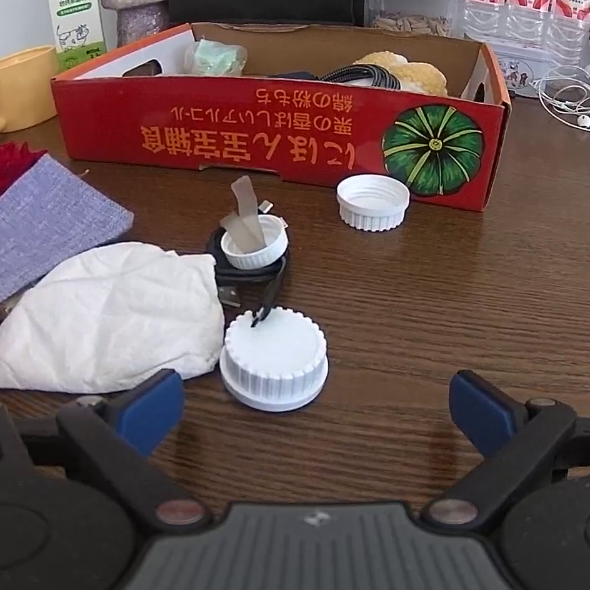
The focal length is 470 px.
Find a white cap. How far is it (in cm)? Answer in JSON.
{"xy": [274, 365], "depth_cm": 16.0}
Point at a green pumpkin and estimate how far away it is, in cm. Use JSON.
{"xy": [434, 145], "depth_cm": 25.8}
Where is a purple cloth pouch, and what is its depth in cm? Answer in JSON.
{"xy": [49, 219], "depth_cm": 24.0}
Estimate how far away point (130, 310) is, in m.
0.183
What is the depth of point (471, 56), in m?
0.415
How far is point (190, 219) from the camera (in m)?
0.267
